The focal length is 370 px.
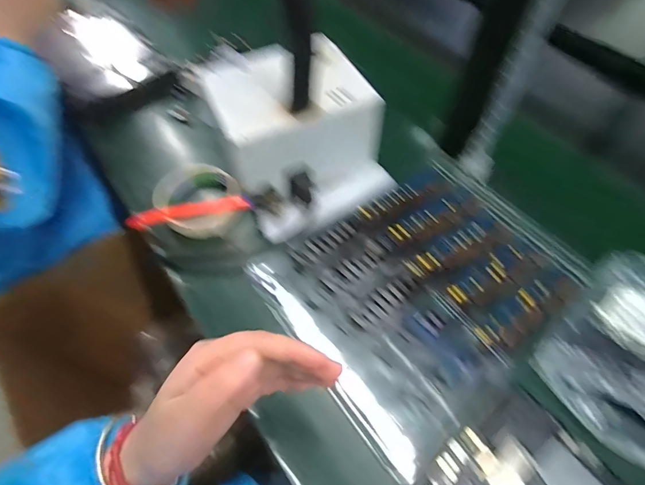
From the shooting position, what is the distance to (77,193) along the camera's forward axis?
53.0 cm

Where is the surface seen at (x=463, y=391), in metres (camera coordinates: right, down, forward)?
(0.115, 0.122, 0.303)

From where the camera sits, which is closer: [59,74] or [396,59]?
[59,74]

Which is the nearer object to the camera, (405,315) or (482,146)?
(405,315)

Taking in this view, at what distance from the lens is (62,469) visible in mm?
217

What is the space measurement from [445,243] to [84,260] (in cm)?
59.6

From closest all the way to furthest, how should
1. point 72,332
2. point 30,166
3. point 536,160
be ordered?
point 30,166 < point 72,332 < point 536,160

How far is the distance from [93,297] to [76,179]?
27.7 cm

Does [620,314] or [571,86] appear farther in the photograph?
[571,86]

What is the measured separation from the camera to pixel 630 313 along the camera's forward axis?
0.323 m

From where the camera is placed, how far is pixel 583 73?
2.722 ft

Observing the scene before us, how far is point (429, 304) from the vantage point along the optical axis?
350 mm

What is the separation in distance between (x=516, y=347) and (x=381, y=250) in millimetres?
147

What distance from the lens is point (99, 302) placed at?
70.6 centimetres

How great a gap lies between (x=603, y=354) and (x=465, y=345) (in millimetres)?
114

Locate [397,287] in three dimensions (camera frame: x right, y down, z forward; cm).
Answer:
(7.2, 4.3, 35.7)

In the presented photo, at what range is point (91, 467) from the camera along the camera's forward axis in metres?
0.216

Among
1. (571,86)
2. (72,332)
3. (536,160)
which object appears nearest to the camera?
(72,332)

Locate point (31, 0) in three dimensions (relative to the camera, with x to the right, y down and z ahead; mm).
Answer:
(-426, -354, 535)

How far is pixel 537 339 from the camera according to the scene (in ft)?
1.078

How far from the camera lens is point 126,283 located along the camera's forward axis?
2.360ft

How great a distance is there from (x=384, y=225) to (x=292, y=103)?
0.501ft

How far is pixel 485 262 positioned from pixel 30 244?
612mm
